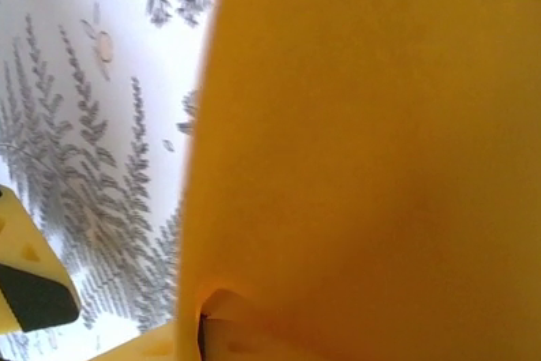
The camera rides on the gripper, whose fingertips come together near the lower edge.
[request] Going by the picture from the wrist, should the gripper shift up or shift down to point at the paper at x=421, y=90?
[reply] up
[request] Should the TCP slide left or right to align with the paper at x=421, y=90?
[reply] right
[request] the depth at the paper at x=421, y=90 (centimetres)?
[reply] 6.1 cm
